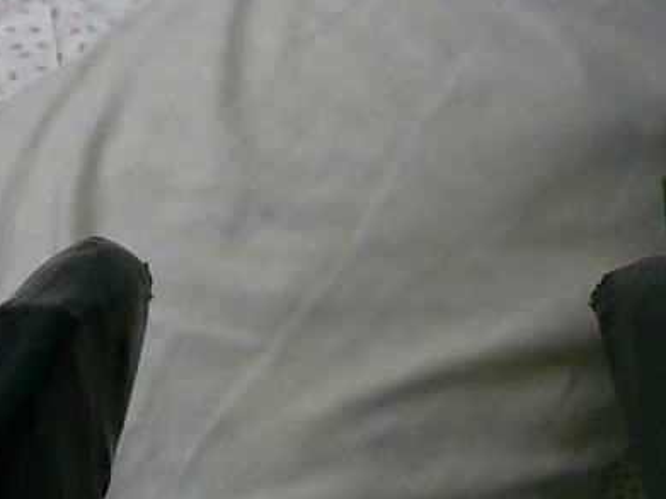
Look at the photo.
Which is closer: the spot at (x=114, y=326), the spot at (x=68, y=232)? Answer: spot at (x=114, y=326)
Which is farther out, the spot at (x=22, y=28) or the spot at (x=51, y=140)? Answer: spot at (x=22, y=28)
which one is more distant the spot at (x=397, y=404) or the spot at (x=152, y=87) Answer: spot at (x=152, y=87)
